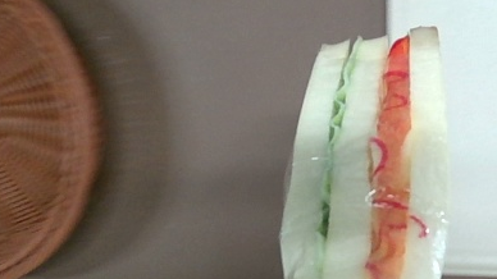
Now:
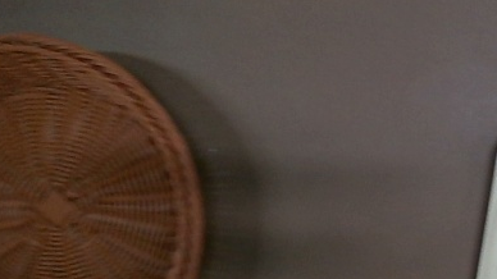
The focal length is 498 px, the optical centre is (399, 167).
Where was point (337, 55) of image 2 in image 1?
out of view
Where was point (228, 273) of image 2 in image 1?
[140, 165]
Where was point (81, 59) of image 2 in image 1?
out of view
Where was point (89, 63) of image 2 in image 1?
out of view
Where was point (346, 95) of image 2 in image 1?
out of view
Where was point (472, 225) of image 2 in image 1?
hidden
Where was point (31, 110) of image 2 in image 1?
out of view
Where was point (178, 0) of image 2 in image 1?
out of view
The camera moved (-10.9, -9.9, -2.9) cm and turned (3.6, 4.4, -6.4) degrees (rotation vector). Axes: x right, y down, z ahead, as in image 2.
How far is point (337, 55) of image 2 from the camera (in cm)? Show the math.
Same point in image 1: out of view, so can't triangulate
Depth: about 43.4 cm
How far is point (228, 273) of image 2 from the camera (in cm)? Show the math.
Same point in image 1: (140, 165)
Lens distortion: small
Without the rotation = (140, 165) rotated by (-3.6, -4.4, 6.4) degrees = (90, 165)
Shift in x = 90 - 228 = -138 px
Pixels from centre = 90 - 399 = -309 px
Depth = (focal length * move right - pixels from centre * move ahead) / shift = (498 * (-10.9) - (-309) * (-2.9)) / (-138) = (-5428.2 - 896.1) / (-138) = -6324.3 / (-138) = 45.8 cm
